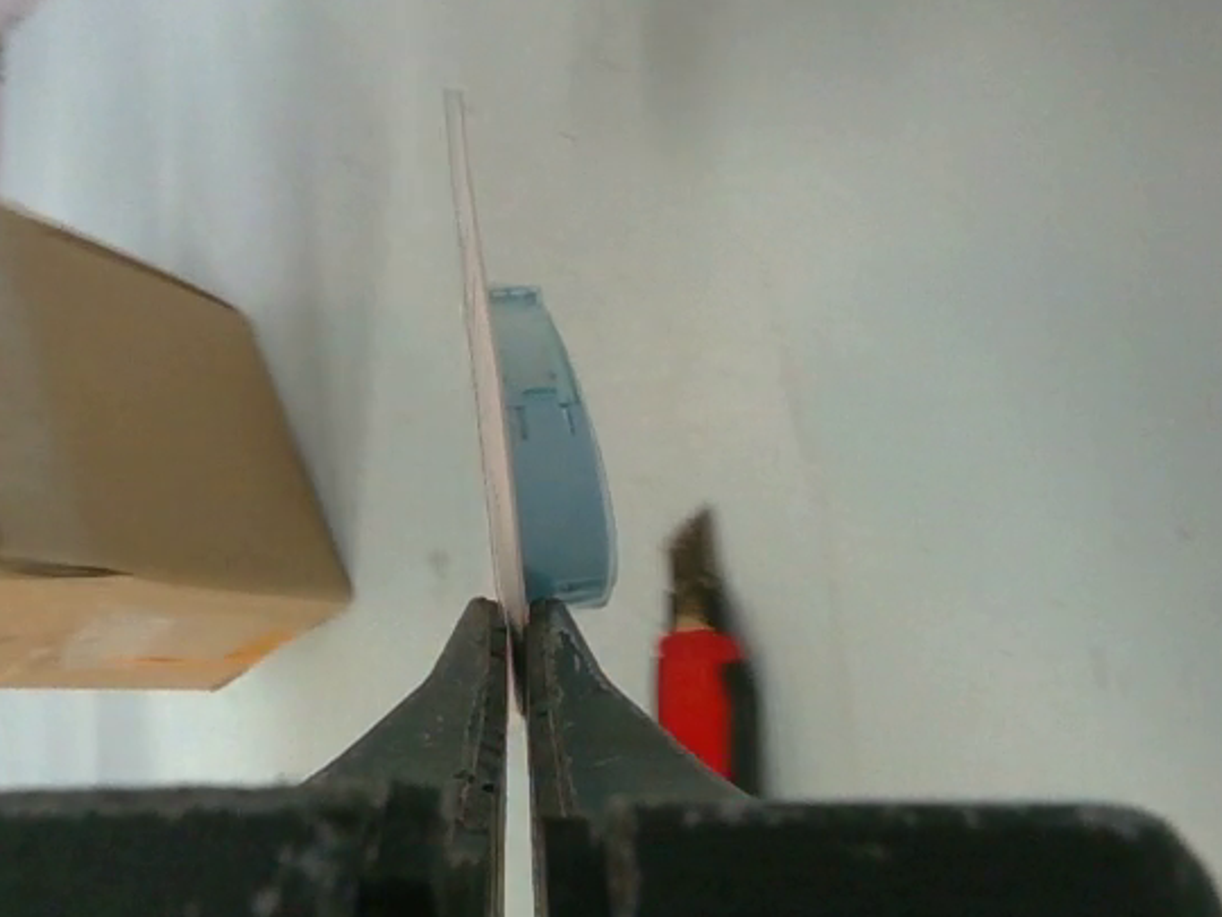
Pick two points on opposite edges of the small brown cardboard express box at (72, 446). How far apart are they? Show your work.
Real span ≈ 20.5 cm
Endpoints: (56, 227), (91, 686)
Span in pixels = √((91 − 56)² + (686 − 227)²) = 460 px
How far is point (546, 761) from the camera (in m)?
0.087
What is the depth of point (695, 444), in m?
0.324
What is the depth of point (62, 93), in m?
0.688
